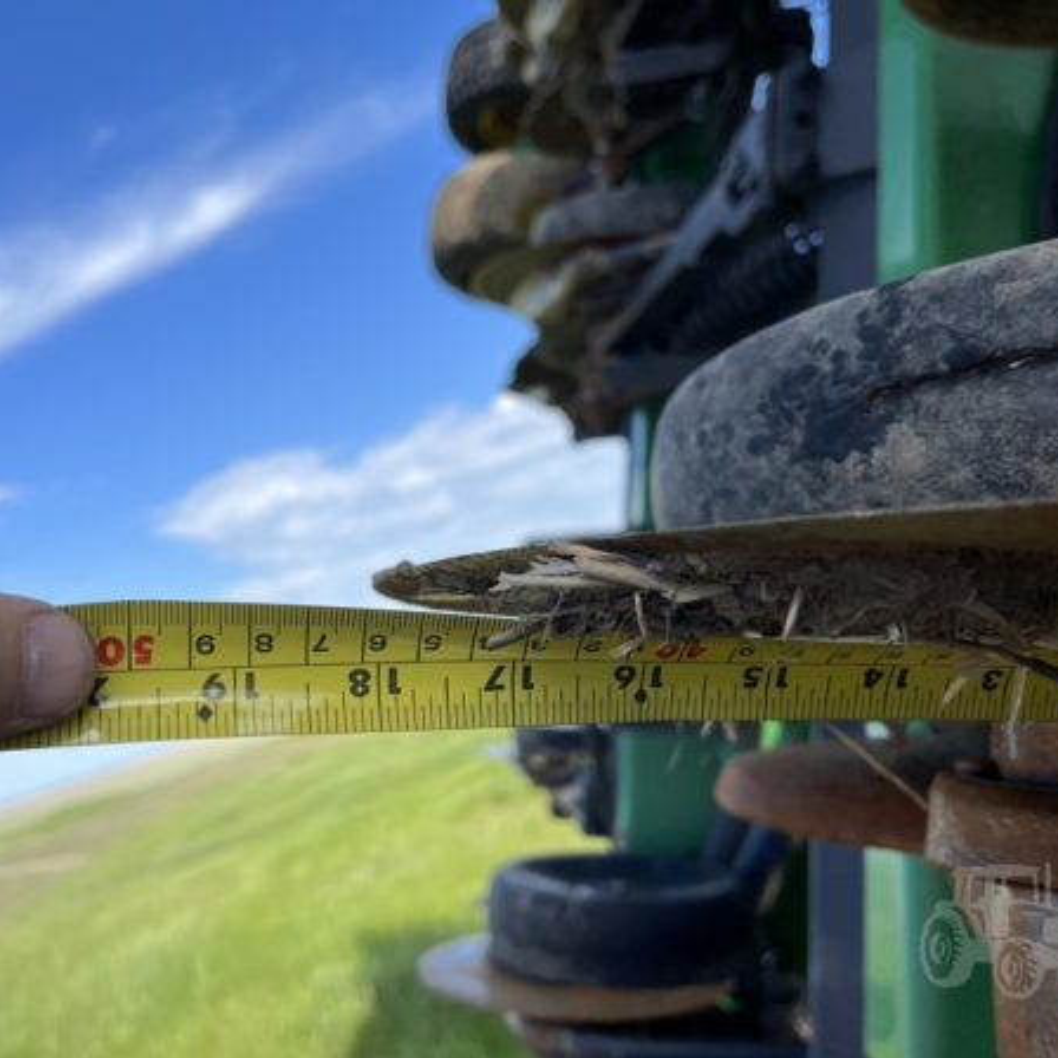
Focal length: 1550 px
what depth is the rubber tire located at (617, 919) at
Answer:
160 cm
